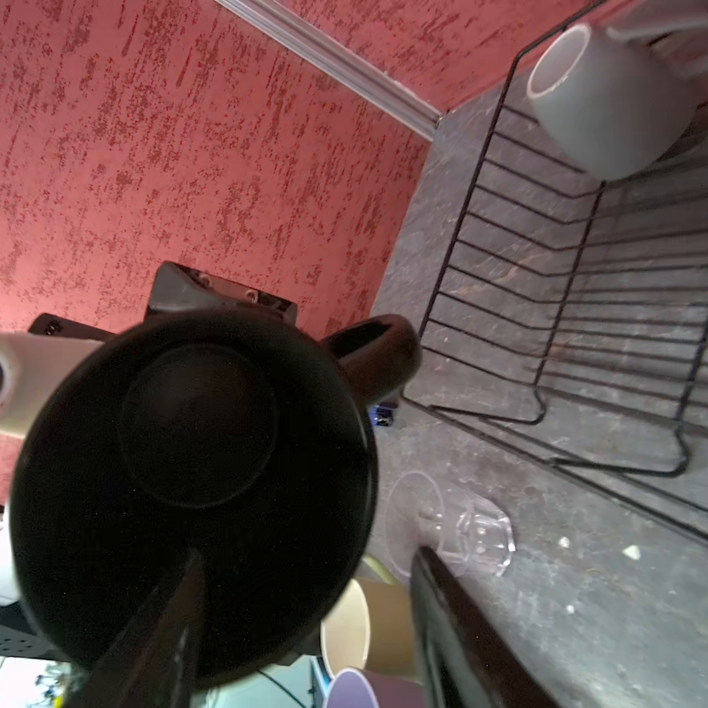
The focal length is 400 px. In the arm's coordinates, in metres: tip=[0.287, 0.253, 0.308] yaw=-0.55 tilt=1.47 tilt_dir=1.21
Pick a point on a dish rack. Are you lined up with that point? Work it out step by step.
Dish rack: at (648, 323)
Where the gripper would land, going straight down: (297, 570)
Offset right in the picture ≈ 0.053 m
Offset up in the picture ≈ 0.208 m
Picture right, in the arm's axes = (cos(yaw), sin(yaw)) = (cos(-0.55), sin(-0.55)) = (0.853, -0.523)
Picture up, in the arm's axes = (-sin(yaw), cos(yaw)) = (0.523, 0.853)
Move = offset right · picture right + offset up · picture up = 0.053 · (0.853, -0.523) + 0.208 · (0.523, 0.853) = (0.154, 0.150) m
Goal = tip + move = (0.287, 0.253) + (0.154, 0.150) = (0.441, 0.403) m
Length of the move = √(0.154² + 0.150²) = 0.215 m
Lined up (within 0.02 m)? 0.215 ≥ 0.02, so no
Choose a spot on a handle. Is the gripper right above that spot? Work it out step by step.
Handle: at (377, 355)
Where the gripper would land, going straight down: (297, 570)
Offset right in the picture ≈ 0.029 m
Offset up in the picture ≈ 0.050 m
Picture right, in the arm's axes = (cos(yaw), sin(yaw)) = (cos(-0.55), sin(-0.55)) = (0.853, -0.523)
Picture up, in the arm's axes = (-sin(yaw), cos(yaw)) = (0.523, 0.853)
Move = offset right · picture right + offset up · picture up = 0.029 · (0.853, -0.523) + 0.050 · (0.523, 0.853) = (0.051, 0.027) m
Goal = tip + move = (0.287, 0.253) + (0.051, 0.027) = (0.338, 0.280) m
Length of the move = √(0.051² + 0.027²) = 0.058 m
Lined up (within 0.02 m)? 0.058 ≥ 0.02, so no
